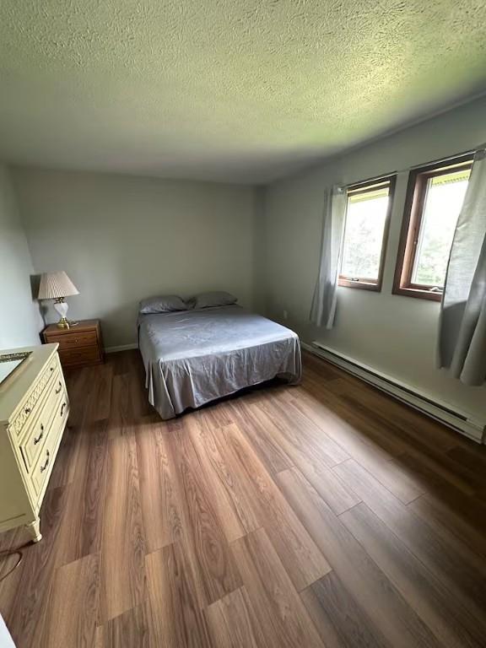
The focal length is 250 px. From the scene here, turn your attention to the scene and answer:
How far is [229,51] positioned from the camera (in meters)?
1.15

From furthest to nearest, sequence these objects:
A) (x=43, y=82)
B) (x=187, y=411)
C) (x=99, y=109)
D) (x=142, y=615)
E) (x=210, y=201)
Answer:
(x=210, y=201) > (x=187, y=411) > (x=99, y=109) > (x=43, y=82) > (x=142, y=615)

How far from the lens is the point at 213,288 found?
12.8 feet

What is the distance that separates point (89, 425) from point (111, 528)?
3.19 ft

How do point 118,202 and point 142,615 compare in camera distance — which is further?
point 118,202

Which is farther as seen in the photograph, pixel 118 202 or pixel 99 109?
pixel 118 202

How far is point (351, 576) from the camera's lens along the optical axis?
109 cm

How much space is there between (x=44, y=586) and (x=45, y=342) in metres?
2.42

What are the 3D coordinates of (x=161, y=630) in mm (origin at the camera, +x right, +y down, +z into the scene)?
(-303, 1140, 938)

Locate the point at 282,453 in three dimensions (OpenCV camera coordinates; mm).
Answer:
(272, 898, 1751)

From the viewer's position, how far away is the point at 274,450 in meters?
1.77

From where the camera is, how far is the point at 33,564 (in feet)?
3.75

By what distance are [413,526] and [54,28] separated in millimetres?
2767

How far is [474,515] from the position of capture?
1.33 m

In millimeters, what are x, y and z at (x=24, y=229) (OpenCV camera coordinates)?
(-2463, -1068, 2840)

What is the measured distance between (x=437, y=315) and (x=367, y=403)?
3.02ft

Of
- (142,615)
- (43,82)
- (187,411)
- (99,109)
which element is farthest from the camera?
(187,411)

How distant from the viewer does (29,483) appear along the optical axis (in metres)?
1.17

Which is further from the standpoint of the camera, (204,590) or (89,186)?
(89,186)

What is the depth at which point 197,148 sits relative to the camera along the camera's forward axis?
2307mm

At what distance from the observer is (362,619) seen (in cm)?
96

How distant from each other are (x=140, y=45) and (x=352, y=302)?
247cm

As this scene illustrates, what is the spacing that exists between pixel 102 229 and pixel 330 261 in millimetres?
2784
